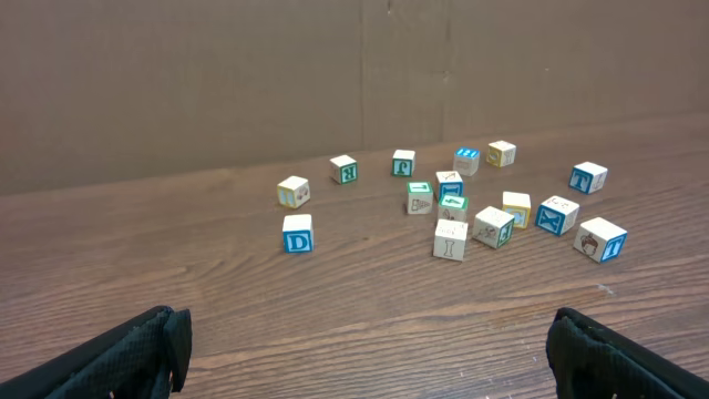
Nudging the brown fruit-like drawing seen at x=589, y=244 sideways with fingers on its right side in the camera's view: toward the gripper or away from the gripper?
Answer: Toward the gripper.
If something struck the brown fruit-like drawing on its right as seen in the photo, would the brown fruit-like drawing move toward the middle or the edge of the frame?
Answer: The middle.
